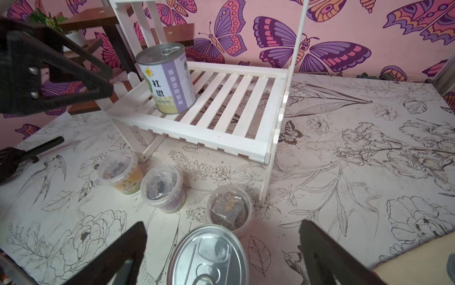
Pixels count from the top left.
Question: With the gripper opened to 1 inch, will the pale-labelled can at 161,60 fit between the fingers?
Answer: No.

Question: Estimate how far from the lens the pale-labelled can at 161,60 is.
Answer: About 22.1 centimetres.

